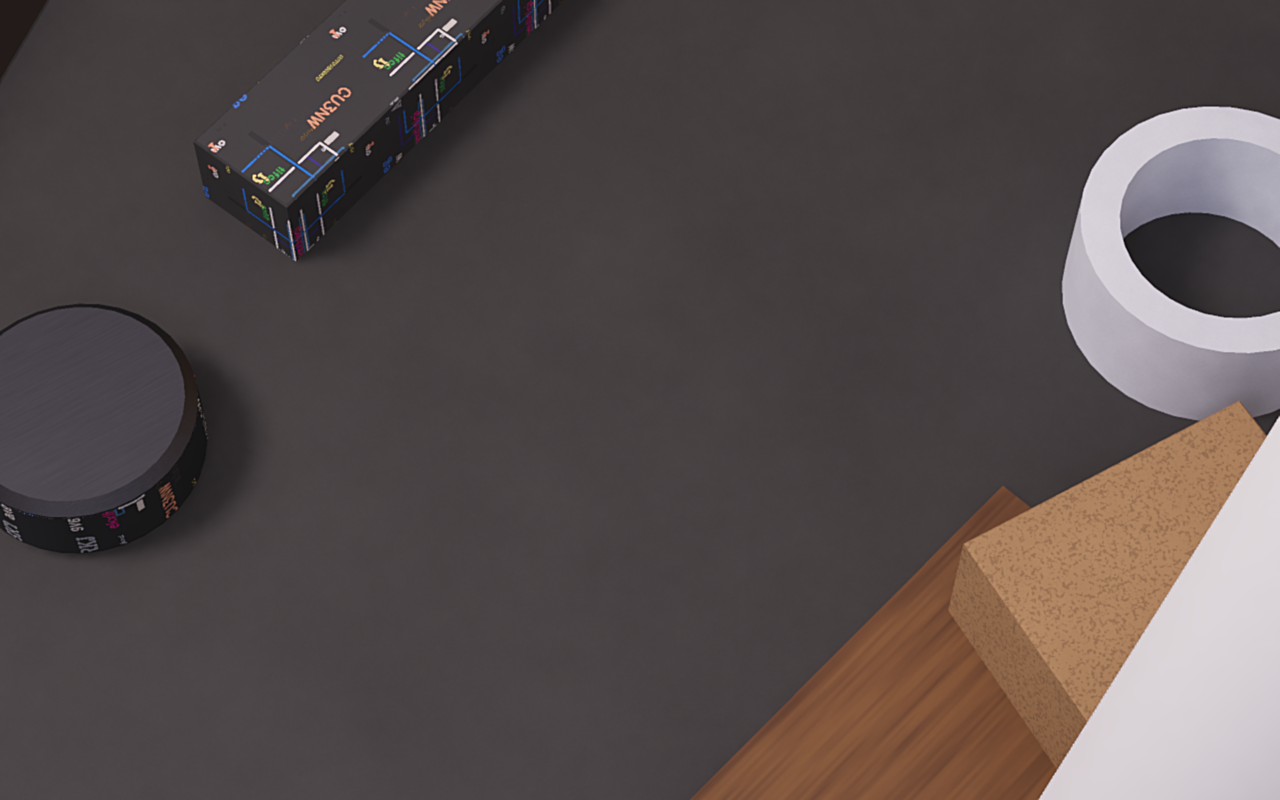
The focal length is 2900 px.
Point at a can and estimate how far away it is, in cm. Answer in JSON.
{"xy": [94, 428], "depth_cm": 99.1}
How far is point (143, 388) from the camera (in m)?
0.999
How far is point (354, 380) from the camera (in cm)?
104.2
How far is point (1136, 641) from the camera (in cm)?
93.2
